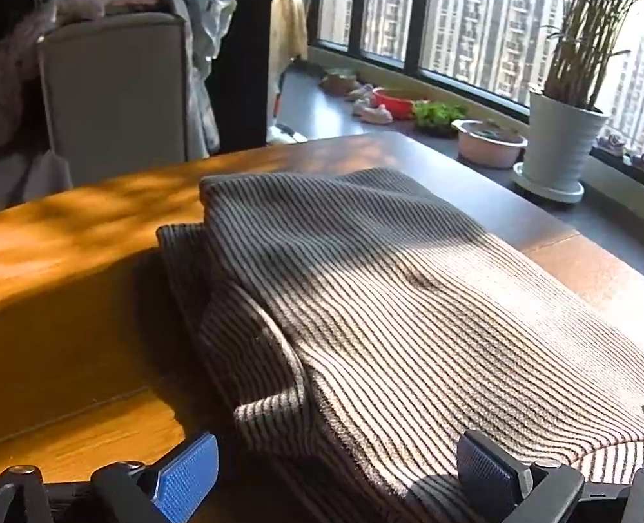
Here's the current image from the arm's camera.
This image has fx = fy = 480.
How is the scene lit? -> Bright sunlight with strong shadows
The folded striped garment located at 399,311 — depth? -> Approximately 21.5 cm.
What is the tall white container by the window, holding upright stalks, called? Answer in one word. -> Planter
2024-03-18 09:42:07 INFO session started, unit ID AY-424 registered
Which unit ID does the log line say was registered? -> AY-424
How far would I have to move to get from the folded striped garment located at 399,311 to the spot at 307,184 in a straight line? -> Approximately 12.0 cm.
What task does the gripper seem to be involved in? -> It seems to be folding or handling a piece of clothing on a table.
